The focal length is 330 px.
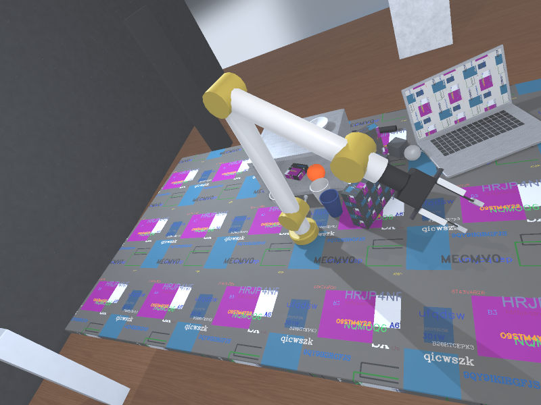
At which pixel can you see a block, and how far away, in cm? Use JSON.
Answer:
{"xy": [397, 147], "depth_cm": 121.9}

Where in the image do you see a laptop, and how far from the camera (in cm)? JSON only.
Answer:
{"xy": [469, 115], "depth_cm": 120.7}

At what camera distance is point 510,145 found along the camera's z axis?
3.475 ft

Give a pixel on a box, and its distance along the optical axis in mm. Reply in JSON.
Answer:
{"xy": [366, 200], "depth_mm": 1035}

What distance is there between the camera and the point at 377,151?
124.7 centimetres

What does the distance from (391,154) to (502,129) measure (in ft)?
1.188

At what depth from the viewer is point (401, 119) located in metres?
1.419

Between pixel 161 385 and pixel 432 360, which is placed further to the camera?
pixel 161 385

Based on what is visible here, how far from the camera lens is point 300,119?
2.529 ft

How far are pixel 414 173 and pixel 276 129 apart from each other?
328 mm

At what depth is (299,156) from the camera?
1.205 metres

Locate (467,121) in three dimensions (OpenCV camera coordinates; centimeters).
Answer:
(73.1, -30.2, 121.8)

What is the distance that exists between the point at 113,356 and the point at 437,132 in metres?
2.520

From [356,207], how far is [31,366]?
180.3cm

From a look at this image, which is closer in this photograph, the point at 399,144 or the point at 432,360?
the point at 432,360

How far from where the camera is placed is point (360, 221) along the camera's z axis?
3.543 feet

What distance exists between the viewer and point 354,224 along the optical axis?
44.25 inches

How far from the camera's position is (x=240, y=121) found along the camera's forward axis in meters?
0.862

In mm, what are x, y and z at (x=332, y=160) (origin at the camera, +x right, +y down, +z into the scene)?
(138, -94, 734)

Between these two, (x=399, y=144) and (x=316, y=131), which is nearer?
(x=316, y=131)
